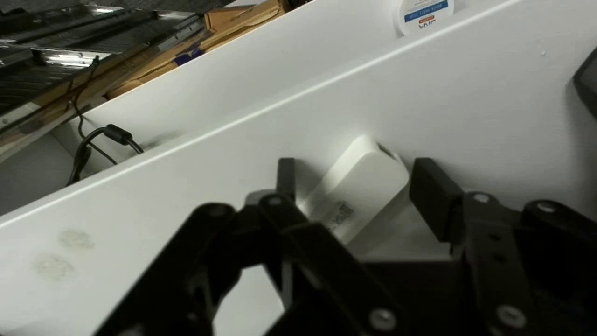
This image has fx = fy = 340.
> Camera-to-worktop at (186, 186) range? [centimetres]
18.7
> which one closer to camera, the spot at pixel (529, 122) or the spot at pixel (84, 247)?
spot at pixel (529, 122)
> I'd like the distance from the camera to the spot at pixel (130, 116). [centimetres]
51.4
